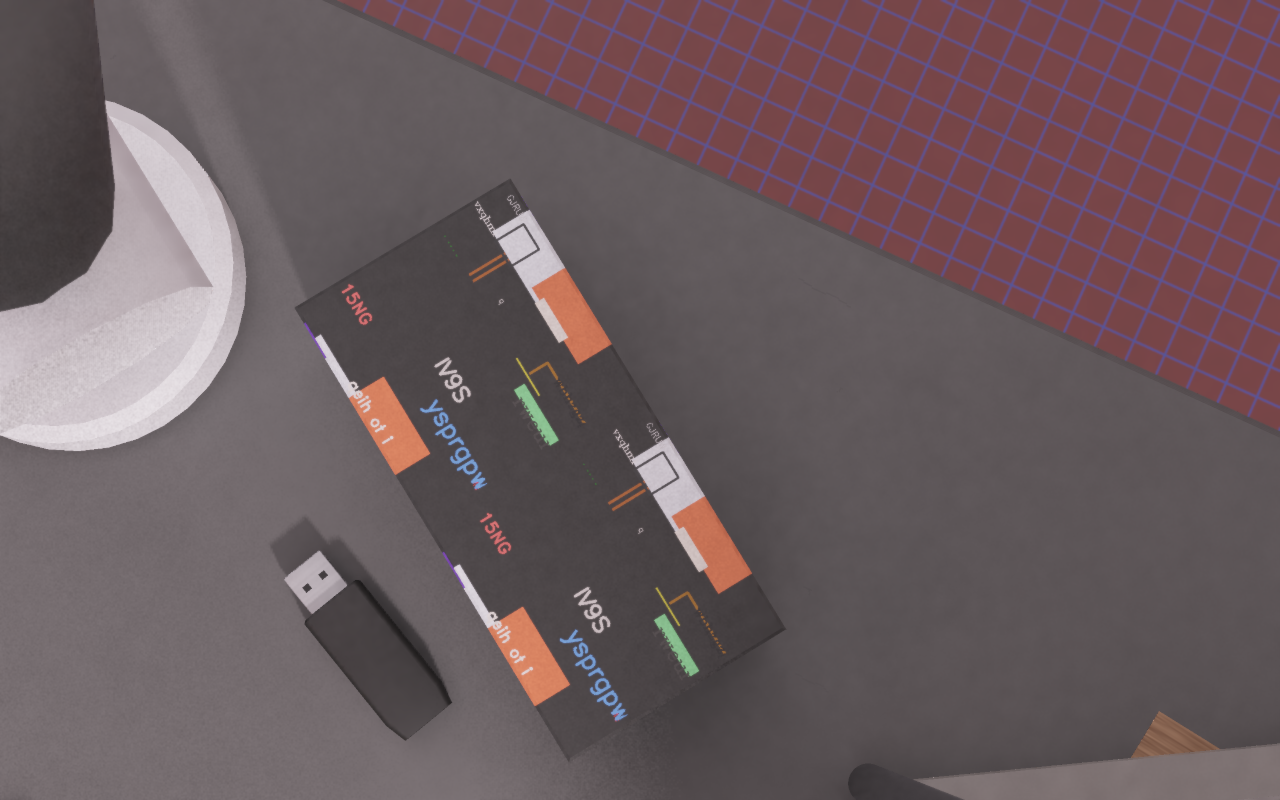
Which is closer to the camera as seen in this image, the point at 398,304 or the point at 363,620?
the point at 398,304

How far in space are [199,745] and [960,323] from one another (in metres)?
0.23

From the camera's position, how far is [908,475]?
29.53 inches

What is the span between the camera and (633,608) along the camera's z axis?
66.7 centimetres

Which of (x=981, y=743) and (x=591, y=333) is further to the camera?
(x=981, y=743)

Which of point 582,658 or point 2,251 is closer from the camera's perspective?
point 2,251

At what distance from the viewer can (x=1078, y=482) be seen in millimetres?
751

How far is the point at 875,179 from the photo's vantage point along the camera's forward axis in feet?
5.22

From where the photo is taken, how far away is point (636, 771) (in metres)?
0.74

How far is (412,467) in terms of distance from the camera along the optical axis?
0.67 metres

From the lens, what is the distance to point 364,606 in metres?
0.74

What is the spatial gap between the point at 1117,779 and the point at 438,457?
7.87 inches

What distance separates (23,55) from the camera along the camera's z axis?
45.5cm

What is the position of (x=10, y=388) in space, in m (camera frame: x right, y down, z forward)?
(-0.138, -0.003, 0.629)

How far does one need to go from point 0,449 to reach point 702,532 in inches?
7.80

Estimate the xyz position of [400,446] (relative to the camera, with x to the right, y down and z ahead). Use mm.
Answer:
(-56, 11, 669)

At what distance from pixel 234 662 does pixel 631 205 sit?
0.518 ft
